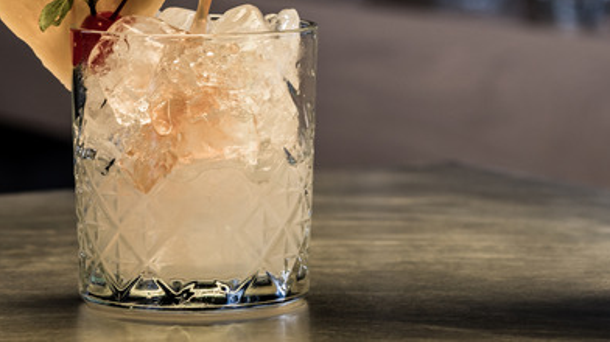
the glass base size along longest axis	6.9 centimetres.
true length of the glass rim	8.3 centimetres.
